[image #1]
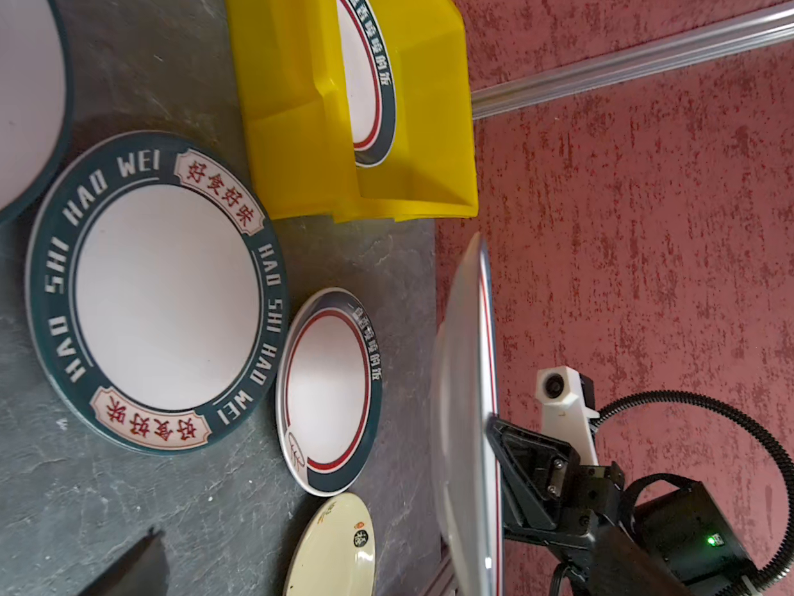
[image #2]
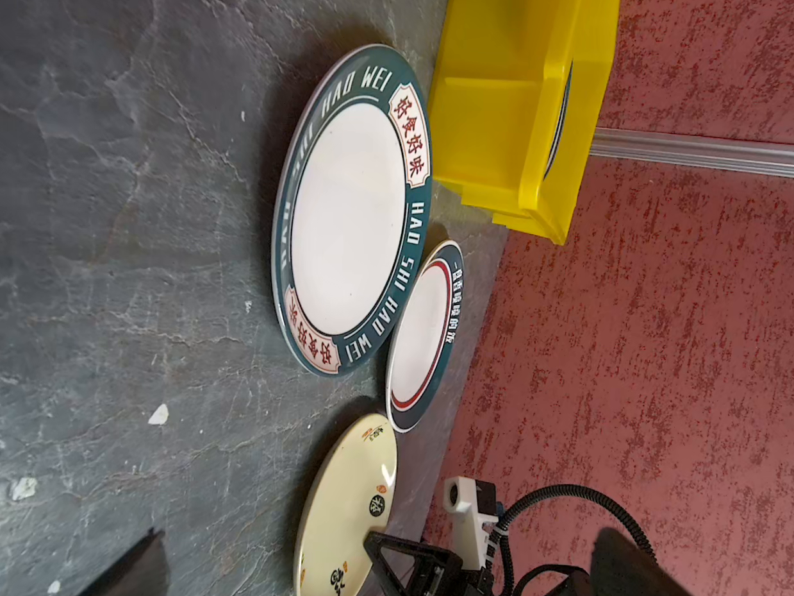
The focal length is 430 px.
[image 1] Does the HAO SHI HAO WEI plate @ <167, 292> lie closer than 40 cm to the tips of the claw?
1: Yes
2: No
1
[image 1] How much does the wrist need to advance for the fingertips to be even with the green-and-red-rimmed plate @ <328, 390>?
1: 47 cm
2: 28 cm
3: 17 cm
2
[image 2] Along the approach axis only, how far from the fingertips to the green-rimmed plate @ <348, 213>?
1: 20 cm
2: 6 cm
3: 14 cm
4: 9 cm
1
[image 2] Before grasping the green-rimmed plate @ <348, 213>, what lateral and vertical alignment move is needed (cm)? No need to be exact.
Left by 2 cm / up by 2 cm
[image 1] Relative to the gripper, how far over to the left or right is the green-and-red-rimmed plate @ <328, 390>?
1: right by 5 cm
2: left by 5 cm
2
